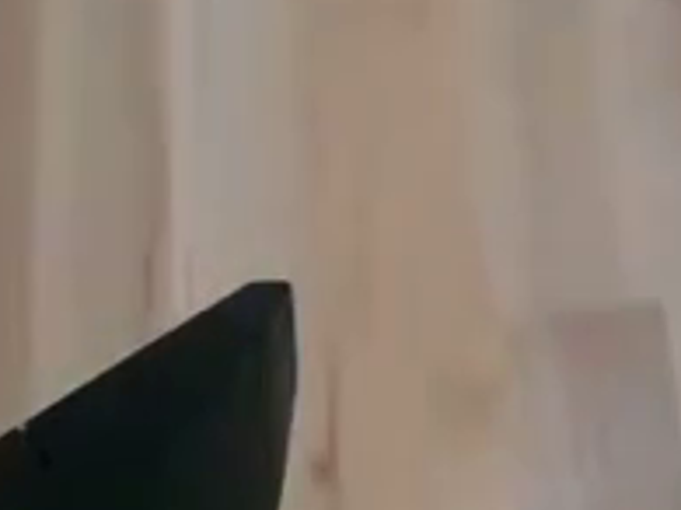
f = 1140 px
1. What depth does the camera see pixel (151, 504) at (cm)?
7.6 cm
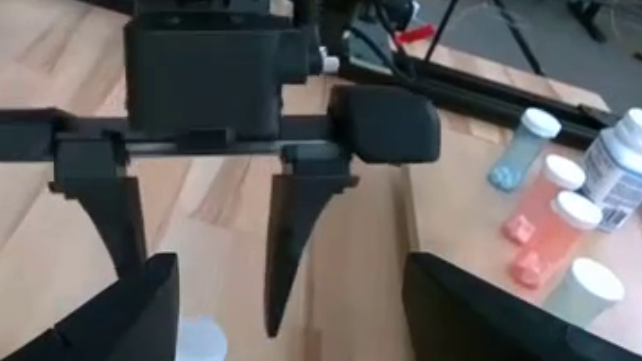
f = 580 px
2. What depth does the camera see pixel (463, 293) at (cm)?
8.9 cm
